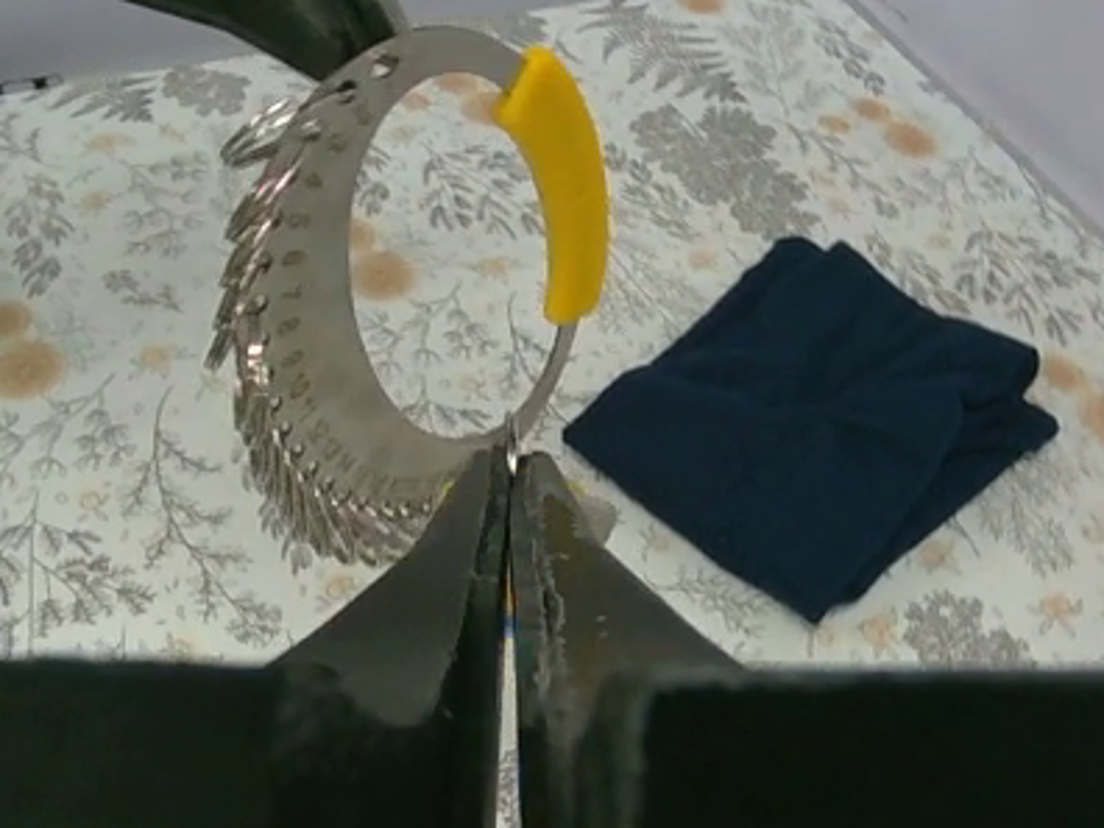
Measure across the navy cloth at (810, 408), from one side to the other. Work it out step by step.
Physical size ≈ 17.1 cm
Edge pixels: (721, 302), (921, 539)
Size in pixels = √((921 - 721)² + (539 - 302)²) = 310 px
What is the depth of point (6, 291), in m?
0.612
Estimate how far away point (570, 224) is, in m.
0.224
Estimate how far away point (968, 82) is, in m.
0.833
